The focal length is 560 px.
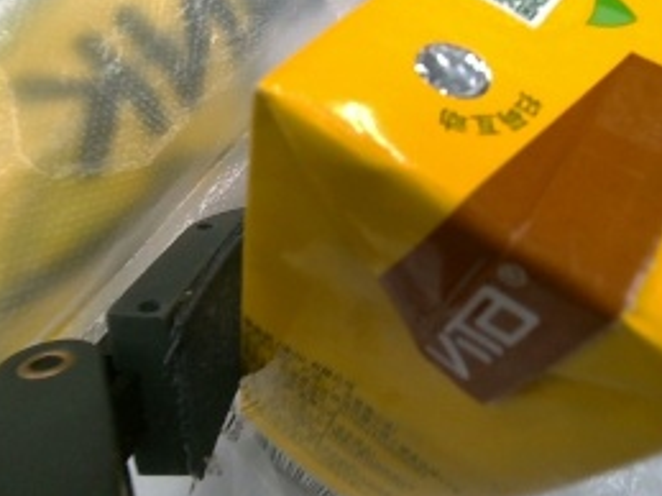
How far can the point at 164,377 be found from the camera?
0.07 m

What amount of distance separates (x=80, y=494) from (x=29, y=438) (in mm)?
12

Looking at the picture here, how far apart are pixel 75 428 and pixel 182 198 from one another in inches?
3.53

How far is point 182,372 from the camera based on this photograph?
7.3 centimetres

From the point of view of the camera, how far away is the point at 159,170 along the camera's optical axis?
137mm

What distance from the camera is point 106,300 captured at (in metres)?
0.13

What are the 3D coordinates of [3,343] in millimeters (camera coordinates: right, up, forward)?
(-66, -20, 121)

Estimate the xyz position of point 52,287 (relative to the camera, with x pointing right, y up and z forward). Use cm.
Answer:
(-5.9, -0.8, 12.4)

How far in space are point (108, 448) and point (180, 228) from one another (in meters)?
0.09

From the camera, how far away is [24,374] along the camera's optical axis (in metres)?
0.07

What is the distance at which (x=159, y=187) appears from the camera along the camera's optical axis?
0.14 m

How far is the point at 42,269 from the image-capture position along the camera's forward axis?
12.2 cm

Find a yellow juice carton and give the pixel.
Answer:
(512, 226)

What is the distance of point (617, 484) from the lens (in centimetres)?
13.0
